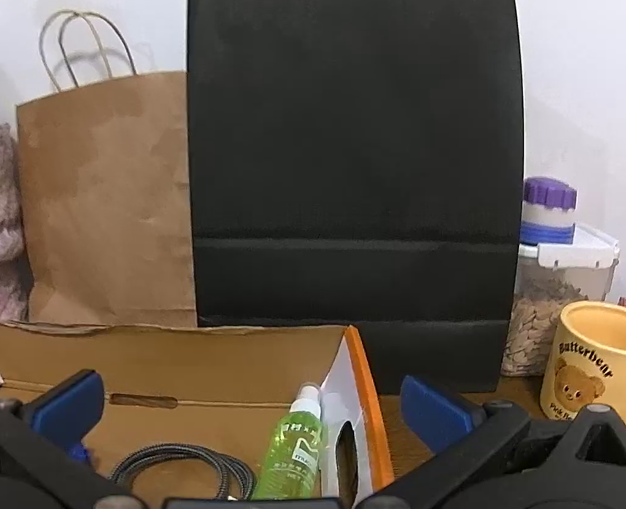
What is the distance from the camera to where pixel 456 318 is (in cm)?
34.4

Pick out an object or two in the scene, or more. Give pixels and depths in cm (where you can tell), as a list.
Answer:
- coiled grey cable (186, 465)
- seed jar (553, 296): 34.6 cm
- black paper bag (351, 167): 32.3 cm
- yellow bear mug (602, 382): 26.9 cm
- green spray bottle (295, 444): 25.7 cm

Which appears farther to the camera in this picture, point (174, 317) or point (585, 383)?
point (174, 317)

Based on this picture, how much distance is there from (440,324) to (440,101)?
16.8 cm

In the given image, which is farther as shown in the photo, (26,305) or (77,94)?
(26,305)

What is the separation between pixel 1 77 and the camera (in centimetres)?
41.7

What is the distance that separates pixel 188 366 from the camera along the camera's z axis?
0.330 meters

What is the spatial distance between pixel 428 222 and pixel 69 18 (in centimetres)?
42.1

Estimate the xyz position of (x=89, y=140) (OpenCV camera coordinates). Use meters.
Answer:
(-0.204, -0.108, 0.378)

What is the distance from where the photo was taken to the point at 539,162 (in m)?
0.423

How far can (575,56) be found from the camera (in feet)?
1.269

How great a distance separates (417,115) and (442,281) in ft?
0.405

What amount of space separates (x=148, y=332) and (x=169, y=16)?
0.310 m

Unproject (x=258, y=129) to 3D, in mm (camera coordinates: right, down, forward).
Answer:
(-39, -91, 321)

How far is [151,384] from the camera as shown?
13.18 inches

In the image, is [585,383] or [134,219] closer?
[585,383]

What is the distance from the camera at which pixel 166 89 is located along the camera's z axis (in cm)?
37.1

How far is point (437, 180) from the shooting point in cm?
31.9
